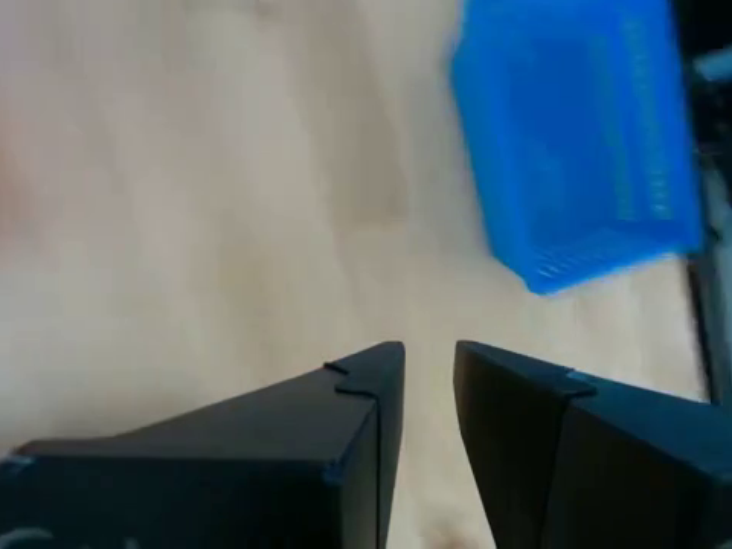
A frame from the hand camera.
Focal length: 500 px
Q: In this picture, how far from the camera is the spot at pixel column 424, row 345?
A: ~30.0 cm
Q: If I'm looking through this camera, how far away is the spot at pixel column 316, row 139?
A: ~28.2 cm
Q: Next, the distance between the spot at pixel column 424, row 345 and the spot at pixel column 160, row 386.
A: ~14.9 cm
